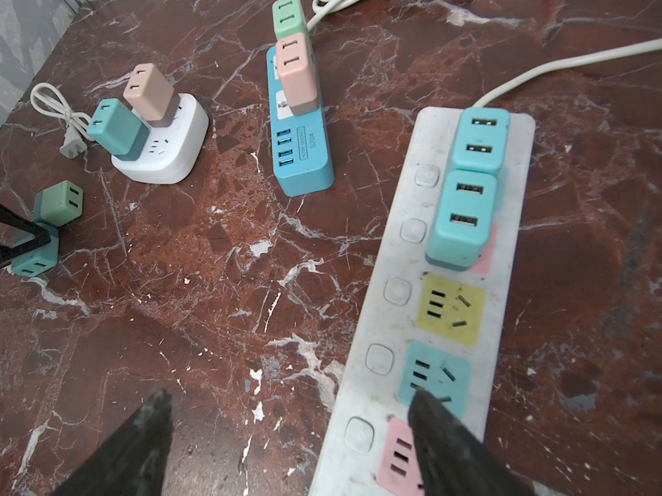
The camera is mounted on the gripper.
Query: If this image were projected onto a thin screen and watched from in front of the screen, would the white power strip at 383,325 appear to the right or left of the teal plug at 33,261?
1) right
2) left
Result: 1) right
Query: Were both items moved onto the same ray from the camera without changing their distances, which would be the occluded one, the white power strip at 383,325 or the teal plug at 33,261?
1) the teal plug
2) the white power strip
Result: 1) the teal plug
Query: After the wrist spins the camera 360 degrees about its viewing axis, where does the teal plug at 33,261 appear, left or right?
1) right
2) left
Result: 2) left
Query: For the white power strip at 383,325 and the teal plug at 33,261 to be equally far from the camera by moving only the white power strip at 383,325, should the white power strip at 383,325 go toward the camera or away from the camera?
1) away from the camera
2) toward the camera
Result: 1) away from the camera
